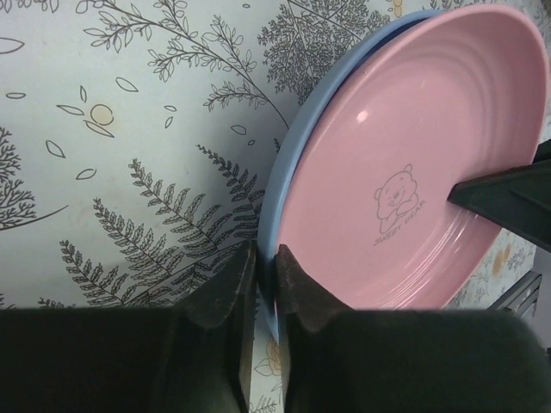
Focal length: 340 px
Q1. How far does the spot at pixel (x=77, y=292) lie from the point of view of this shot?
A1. Roughly 12.1 cm from the viewpoint.

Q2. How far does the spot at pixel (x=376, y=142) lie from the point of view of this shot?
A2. Roughly 16.5 cm from the viewpoint.

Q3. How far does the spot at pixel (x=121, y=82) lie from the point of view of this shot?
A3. Roughly 11.9 cm from the viewpoint.

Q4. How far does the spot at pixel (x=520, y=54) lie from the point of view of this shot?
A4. Roughly 16.6 cm from the viewpoint.

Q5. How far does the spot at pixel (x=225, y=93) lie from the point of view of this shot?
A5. Roughly 14.7 cm from the viewpoint.

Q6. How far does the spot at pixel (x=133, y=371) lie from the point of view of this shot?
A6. Roughly 3.2 cm from the viewpoint.

